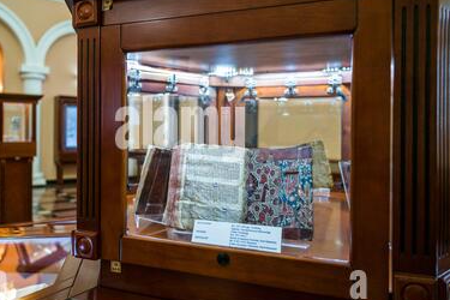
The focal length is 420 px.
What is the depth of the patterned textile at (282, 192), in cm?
73.6
